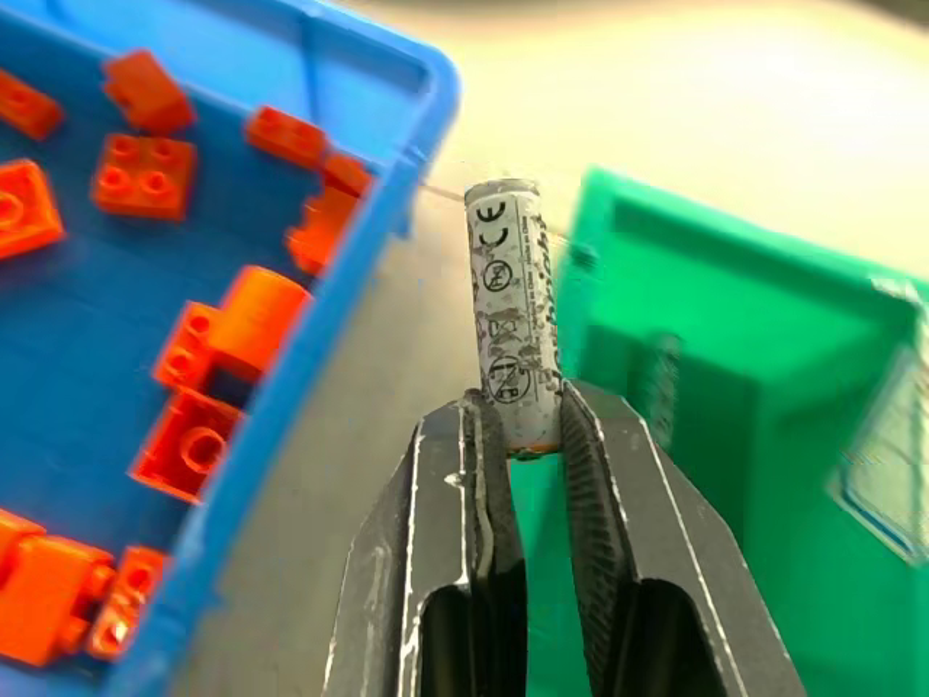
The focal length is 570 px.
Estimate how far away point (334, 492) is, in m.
0.20
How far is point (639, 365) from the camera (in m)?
0.21
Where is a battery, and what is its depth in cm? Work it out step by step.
Position in the image: (511, 260)
Opposite edges: (501, 179), (529, 456)
Size in the image = sqrt((529 - 501)^2 + (456 - 179)^2) = 278 px
Actual size: about 4.8 cm
Depth = focal length * actual size / size in the image = 570 * 4.8 / 278 = 9.8 cm
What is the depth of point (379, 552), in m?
0.06
